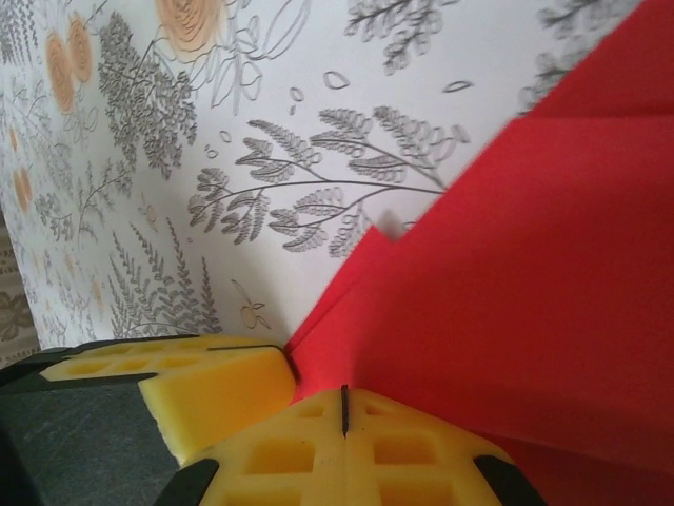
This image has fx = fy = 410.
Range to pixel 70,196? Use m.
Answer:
approx. 0.261 m
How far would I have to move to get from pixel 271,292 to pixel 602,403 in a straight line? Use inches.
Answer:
approx. 3.4 in
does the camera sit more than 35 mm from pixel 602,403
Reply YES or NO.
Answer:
YES
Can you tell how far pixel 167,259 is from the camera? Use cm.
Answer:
approx. 17.3 cm
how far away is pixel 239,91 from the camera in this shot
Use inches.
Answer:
approx. 4.5 in
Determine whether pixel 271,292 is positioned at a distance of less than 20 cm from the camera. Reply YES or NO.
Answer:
YES
